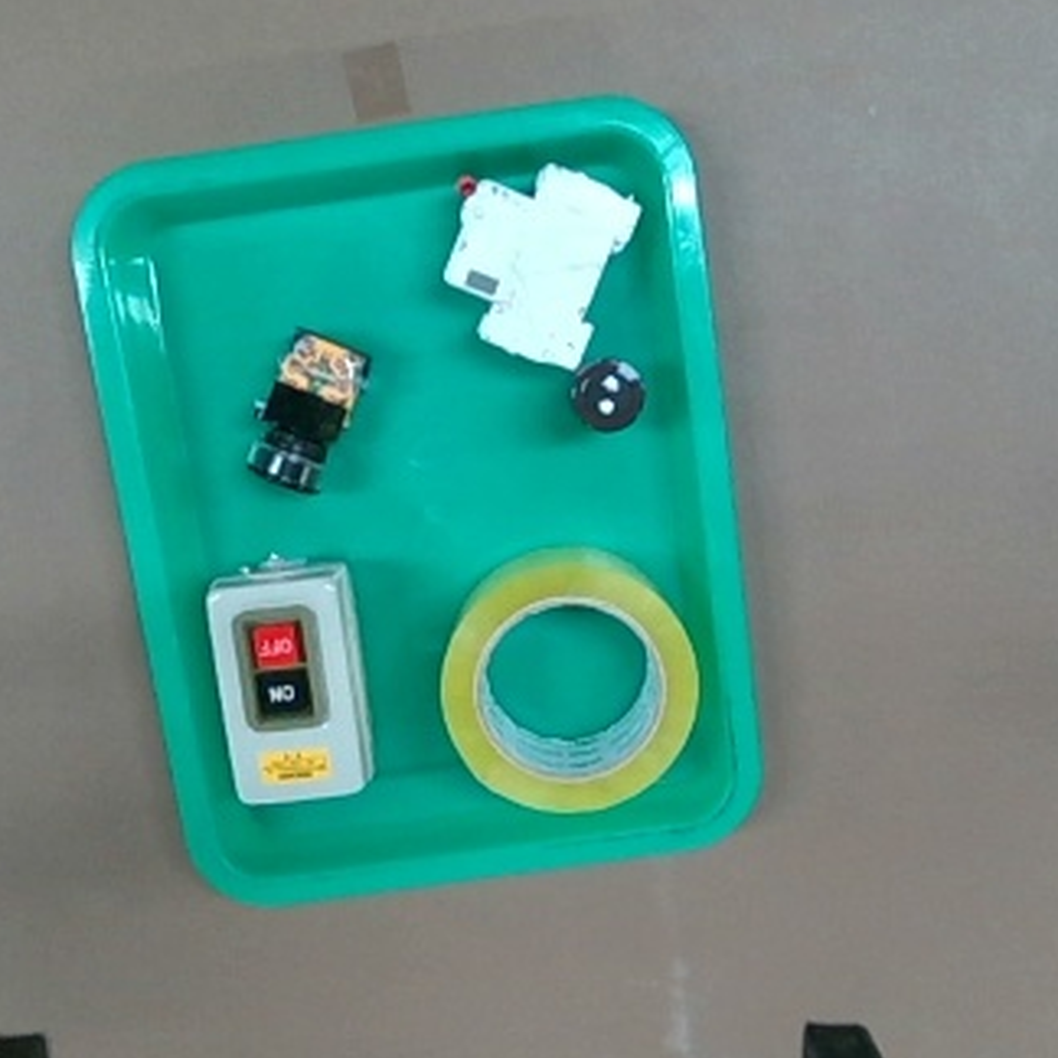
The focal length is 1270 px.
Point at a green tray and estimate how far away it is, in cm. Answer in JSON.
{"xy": [210, 253], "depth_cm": 55.1}
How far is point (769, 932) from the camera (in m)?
0.616
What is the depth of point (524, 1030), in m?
0.623
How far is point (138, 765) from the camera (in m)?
0.595
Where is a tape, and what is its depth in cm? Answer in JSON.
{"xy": [537, 772], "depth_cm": 55.2}
